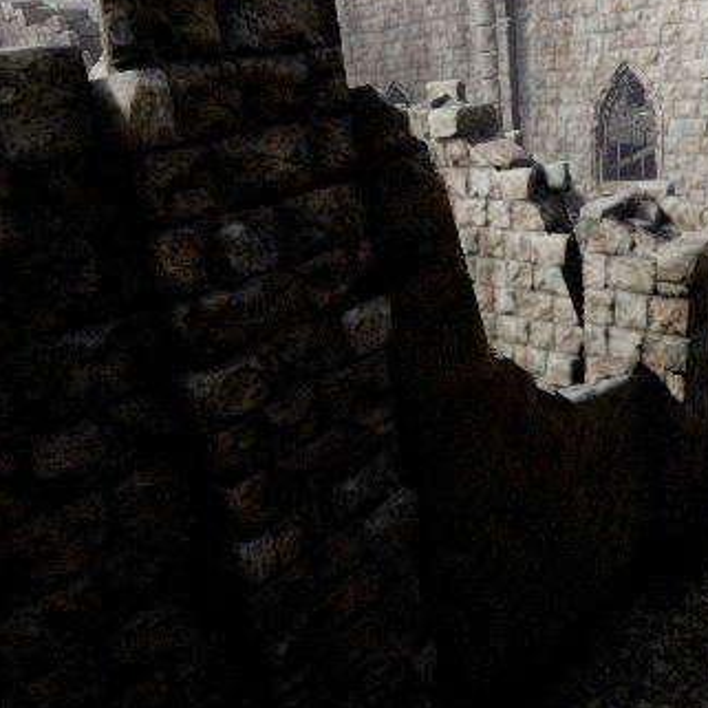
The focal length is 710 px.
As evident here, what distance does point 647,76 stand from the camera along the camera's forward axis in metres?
16.4

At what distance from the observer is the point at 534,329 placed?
955 cm

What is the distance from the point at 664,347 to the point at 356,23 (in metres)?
19.2

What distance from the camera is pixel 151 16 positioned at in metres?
3.32

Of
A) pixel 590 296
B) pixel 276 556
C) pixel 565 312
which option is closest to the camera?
pixel 276 556

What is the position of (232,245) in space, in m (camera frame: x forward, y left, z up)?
(3.78, 0.60, 0.56)

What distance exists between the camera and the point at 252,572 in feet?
13.8

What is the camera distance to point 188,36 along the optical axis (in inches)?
136

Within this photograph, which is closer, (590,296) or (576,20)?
(590,296)

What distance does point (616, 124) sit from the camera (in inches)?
1014

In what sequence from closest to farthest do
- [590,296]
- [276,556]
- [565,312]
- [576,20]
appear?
1. [276,556]
2. [590,296]
3. [565,312]
4. [576,20]

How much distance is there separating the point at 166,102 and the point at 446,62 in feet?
64.2

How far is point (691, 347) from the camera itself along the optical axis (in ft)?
24.6

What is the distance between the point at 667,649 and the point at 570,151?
14.5m

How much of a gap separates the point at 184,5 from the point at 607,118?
55.6 ft

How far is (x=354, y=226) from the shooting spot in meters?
4.29

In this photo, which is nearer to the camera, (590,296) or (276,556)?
(276,556)

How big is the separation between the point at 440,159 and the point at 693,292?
407 centimetres

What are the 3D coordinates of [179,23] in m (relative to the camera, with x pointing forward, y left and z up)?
(3.40, 0.77, 1.52)

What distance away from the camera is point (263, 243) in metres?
3.90

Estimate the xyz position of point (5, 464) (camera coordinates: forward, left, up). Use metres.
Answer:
(3.61, 1.62, -0.52)

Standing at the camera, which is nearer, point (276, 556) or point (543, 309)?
point (276, 556)

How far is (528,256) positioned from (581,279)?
2.55 feet
